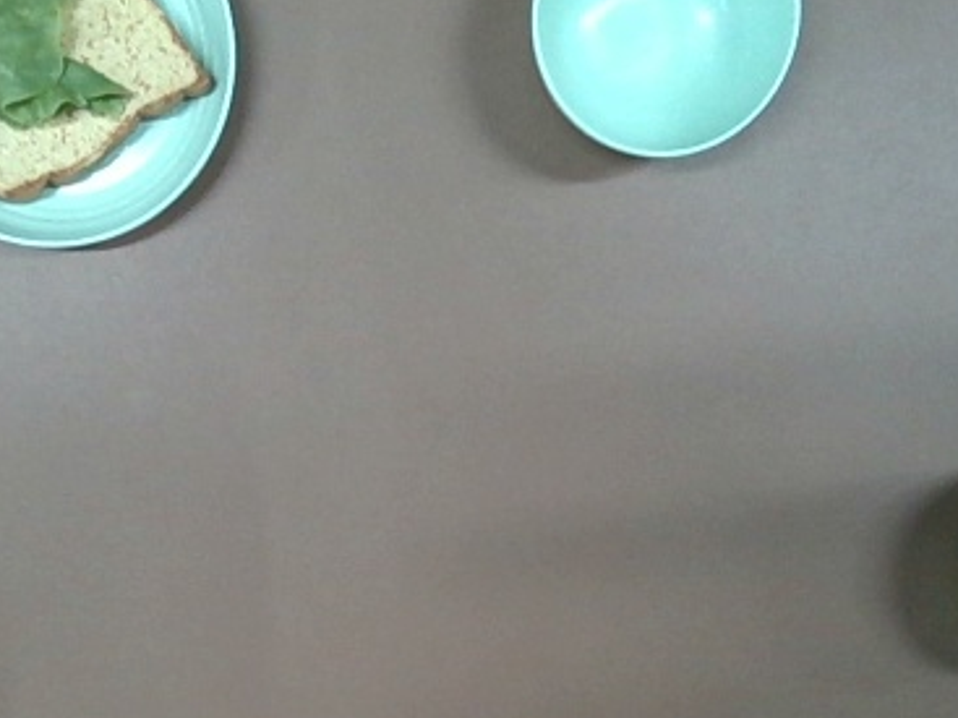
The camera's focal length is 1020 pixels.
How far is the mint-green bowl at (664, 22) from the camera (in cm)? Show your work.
Actual span ~ 13.4 cm
Opposite edges: (533, 13), (800, 13)
Span in the image = 800 - 533 = 267 px
Distance from the camera = focal length * actual span / span in the image = 1020 * 13.4 / 267 = 51.2 cm
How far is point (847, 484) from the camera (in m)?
0.607
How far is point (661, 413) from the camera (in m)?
0.595
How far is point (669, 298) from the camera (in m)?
0.583
